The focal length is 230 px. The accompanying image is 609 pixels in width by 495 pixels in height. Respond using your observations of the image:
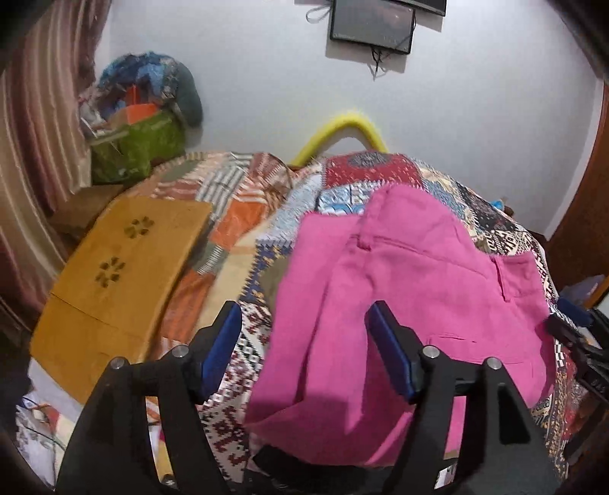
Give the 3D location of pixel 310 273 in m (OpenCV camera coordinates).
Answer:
(0.003, 0.016, 0.130)

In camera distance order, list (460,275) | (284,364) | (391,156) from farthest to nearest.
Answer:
1. (391,156)
2. (460,275)
3. (284,364)

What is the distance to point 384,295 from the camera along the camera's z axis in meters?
0.116

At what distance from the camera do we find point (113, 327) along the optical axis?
268 mm

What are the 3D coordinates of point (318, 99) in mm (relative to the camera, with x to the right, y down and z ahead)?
(69, -753, 1042)

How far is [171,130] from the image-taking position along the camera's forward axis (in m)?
1.039

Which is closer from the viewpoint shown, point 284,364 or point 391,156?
point 284,364

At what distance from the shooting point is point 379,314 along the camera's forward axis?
0.093 metres

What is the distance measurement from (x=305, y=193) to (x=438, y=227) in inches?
16.57

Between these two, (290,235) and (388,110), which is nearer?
(290,235)

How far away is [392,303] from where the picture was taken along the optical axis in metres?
0.114

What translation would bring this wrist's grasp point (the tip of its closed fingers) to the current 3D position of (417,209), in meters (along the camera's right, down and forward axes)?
(0.070, -0.057, 0.002)

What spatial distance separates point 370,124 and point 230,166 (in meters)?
0.825

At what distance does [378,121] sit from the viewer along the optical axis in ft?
3.554

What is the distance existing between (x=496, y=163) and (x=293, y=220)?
1.513 meters

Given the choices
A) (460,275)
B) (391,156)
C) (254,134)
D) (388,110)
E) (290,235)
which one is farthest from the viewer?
(254,134)

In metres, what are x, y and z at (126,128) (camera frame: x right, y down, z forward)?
(-0.833, -0.547, 0.747)

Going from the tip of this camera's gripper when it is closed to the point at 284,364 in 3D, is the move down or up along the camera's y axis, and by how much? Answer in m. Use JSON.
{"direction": "down", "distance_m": 0.020}

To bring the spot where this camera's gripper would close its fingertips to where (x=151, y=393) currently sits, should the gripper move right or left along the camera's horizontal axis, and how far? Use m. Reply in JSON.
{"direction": "left", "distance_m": 0.051}

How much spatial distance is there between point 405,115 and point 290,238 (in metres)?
1.079

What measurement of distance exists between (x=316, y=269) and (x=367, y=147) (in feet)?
4.111

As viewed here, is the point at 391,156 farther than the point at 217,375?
Yes

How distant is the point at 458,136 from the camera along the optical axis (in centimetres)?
104.1

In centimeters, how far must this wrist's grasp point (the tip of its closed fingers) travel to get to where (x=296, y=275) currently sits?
1.9

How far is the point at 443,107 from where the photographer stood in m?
0.948

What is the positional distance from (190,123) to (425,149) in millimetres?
1360

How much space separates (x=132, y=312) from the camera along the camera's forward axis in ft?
0.975
